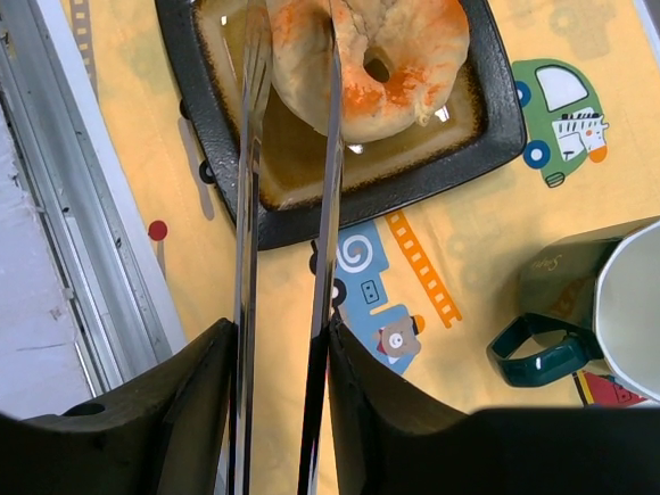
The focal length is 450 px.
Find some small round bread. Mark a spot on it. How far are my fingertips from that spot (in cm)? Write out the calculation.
Where the fingertips would meet: pixel (280, 329), depth ≈ 14.9 cm
Small round bread: pixel (417, 36), depth ≈ 21.8 cm
Forward = object depth - fingertip depth = 21.8 - 14.9 = 6.9 cm
Right of the fingertips ≈ 6.4 cm
Down from the fingertips ≈ -13.6 cm
Distance = √(forward² + right² + down²) = √(6.9² + 6.4² + (-13.6)²) = 16.5 cm
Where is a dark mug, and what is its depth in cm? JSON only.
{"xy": [591, 289], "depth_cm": 19.8}
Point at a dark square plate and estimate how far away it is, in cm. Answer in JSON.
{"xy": [477, 133], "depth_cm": 28.3}
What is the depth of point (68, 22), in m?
0.310
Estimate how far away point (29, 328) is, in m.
0.311
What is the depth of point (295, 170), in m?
0.298
